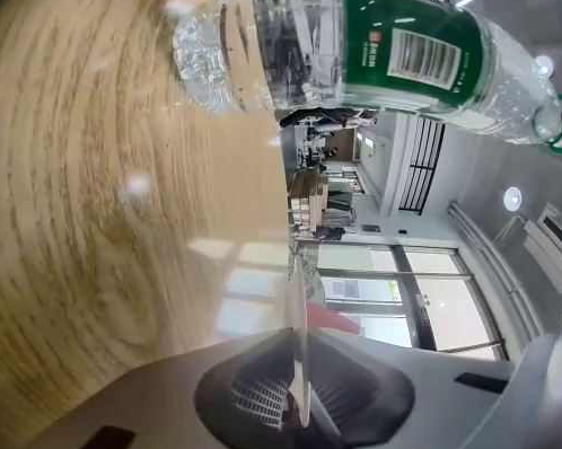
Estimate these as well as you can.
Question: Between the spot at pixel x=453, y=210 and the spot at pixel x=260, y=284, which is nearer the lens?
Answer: the spot at pixel x=260, y=284

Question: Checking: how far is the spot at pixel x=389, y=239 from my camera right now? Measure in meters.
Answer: 3.29 metres

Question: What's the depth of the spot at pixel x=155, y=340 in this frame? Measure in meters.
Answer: 0.07 metres

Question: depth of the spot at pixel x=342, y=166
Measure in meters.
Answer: 5.82 metres

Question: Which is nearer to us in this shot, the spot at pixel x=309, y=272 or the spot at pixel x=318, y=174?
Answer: the spot at pixel x=309, y=272

